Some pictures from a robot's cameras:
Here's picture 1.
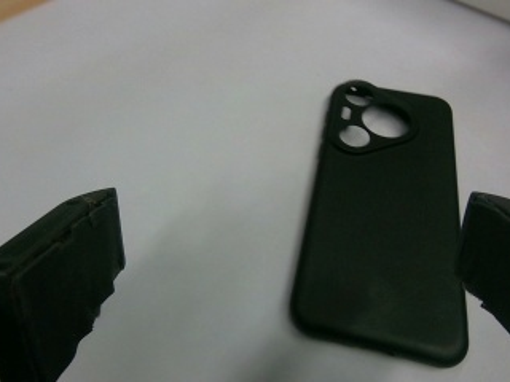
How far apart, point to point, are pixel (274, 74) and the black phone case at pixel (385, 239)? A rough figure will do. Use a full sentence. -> Going straight from pixel (274, 74) to the black phone case at pixel (385, 239) covers 15 cm.
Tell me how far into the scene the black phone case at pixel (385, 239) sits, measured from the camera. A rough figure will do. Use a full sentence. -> The depth of the black phone case at pixel (385, 239) is 17 cm.
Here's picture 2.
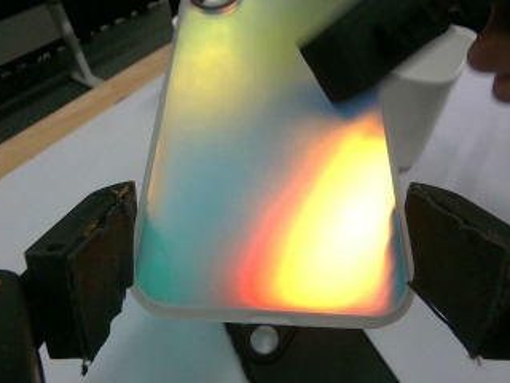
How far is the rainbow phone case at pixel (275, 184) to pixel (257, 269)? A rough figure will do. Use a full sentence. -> The segment joining the rainbow phone case at pixel (275, 184) and pixel (257, 269) has a length of 2 cm.
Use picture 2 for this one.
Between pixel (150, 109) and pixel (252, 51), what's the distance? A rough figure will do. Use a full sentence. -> The distance of pixel (150, 109) from pixel (252, 51) is about 32 cm.
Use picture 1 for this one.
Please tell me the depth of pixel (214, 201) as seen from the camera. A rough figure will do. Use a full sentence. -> Measured from the camera, pixel (214, 201) is 20 cm away.
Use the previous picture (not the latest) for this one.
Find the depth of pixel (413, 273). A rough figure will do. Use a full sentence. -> From the lens, pixel (413, 273) is about 16 cm away.
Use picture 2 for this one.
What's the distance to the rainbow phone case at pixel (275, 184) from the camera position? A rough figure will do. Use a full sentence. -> The rainbow phone case at pixel (275, 184) lies at roughly 9 cm from the camera.
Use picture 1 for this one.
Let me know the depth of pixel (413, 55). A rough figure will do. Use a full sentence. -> The depth at pixel (413, 55) is 26 cm.
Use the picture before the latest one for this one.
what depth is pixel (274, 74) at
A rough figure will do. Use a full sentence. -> The z-distance from the camera to pixel (274, 74) is 25 cm.
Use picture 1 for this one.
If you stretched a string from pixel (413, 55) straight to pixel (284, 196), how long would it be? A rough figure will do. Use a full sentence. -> The Euclidean distance from pixel (413, 55) to pixel (284, 196) measures 16 cm.
